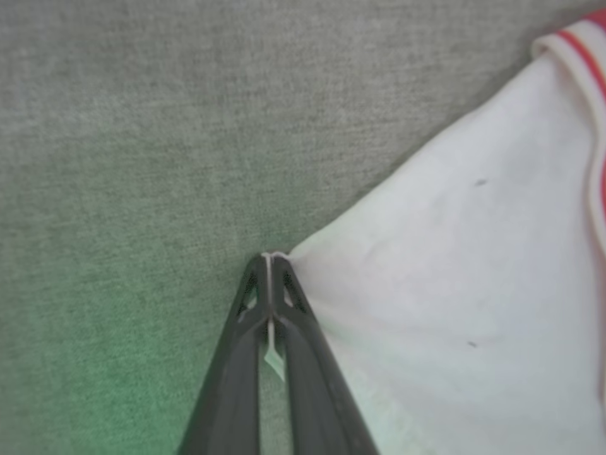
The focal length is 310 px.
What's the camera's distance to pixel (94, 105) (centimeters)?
8.8 cm
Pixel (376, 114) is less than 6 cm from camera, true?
no
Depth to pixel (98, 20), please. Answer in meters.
0.083 m
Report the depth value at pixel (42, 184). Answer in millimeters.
88 mm
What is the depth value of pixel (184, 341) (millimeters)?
104 mm
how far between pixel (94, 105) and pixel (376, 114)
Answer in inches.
3.6 in
